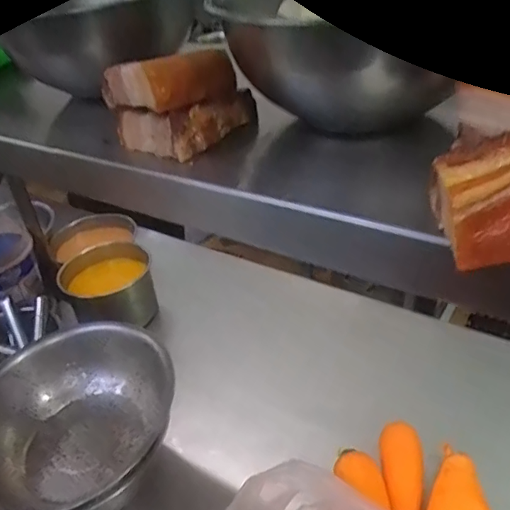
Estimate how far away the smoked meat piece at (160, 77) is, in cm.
30.1
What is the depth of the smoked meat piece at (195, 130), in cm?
31.8
